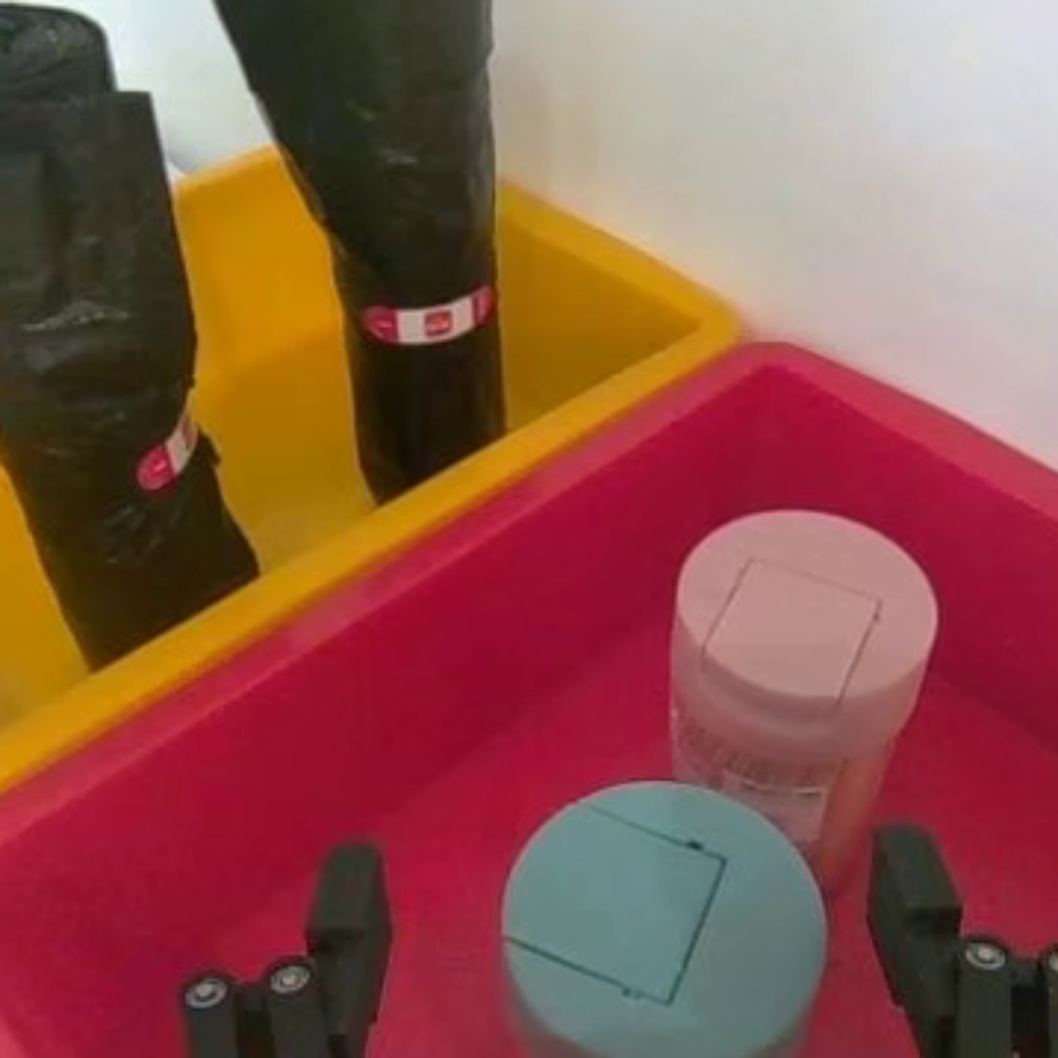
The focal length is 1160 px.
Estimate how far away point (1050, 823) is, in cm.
27.6
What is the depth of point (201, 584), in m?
0.284
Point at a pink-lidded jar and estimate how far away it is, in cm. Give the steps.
Position in the image: (800, 643)
Edge pixels: (672, 627), (902, 727)
Apparent size = √((902 − 672)² + (727 − 627)²) = 251 px
Real size ≈ 4.7 cm
Depth = focal length × real size ÷ apparent size = 1160 × 4.7 ÷ 251 = 21.7 cm
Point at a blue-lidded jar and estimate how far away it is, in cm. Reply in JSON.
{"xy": [664, 1018], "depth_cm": 16.4}
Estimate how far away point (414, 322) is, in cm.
29.4
